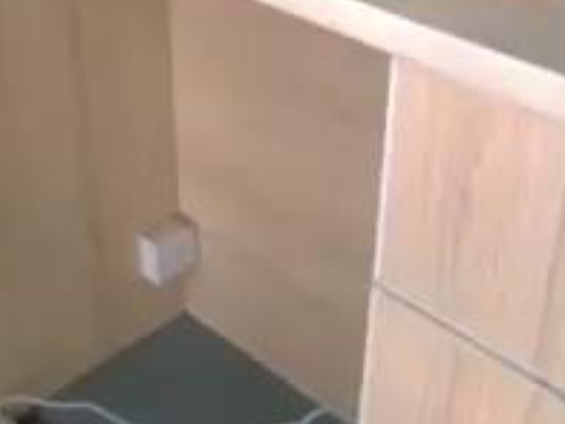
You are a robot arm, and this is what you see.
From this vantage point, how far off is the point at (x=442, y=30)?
Roughly 0.35 metres.
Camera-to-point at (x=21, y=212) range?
Looks like 1.29 metres.
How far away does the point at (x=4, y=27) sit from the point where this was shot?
Roughly 1.14 metres from the viewpoint.
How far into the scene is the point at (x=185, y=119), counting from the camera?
It's roughly 1.34 metres from the lens.
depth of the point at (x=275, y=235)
The camera is 1.31 metres from the point at (x=275, y=235).
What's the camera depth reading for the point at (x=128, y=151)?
Somewhere near 1.37 metres.
